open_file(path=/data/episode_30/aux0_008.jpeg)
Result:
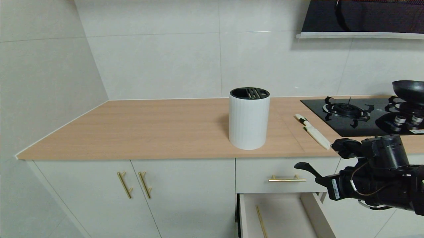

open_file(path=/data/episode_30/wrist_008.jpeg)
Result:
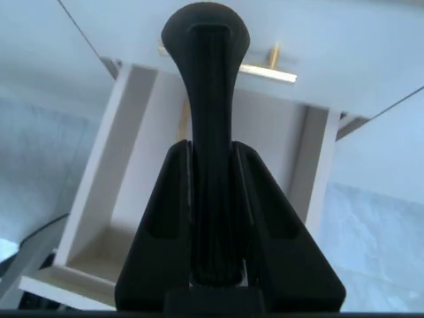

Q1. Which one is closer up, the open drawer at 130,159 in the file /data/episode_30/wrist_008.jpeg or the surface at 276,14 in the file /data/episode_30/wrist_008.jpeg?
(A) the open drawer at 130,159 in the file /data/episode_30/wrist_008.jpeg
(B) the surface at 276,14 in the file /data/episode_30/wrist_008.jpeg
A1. B

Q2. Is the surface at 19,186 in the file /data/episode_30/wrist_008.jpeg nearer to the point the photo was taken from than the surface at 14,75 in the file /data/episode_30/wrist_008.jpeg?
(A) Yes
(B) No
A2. B

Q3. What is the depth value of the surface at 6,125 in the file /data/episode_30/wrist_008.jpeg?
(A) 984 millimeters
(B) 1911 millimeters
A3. A

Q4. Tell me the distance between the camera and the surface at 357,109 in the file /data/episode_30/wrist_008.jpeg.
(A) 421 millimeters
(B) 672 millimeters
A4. A

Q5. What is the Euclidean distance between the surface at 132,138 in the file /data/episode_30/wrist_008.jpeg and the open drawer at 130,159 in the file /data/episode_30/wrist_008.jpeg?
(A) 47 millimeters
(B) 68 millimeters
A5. A

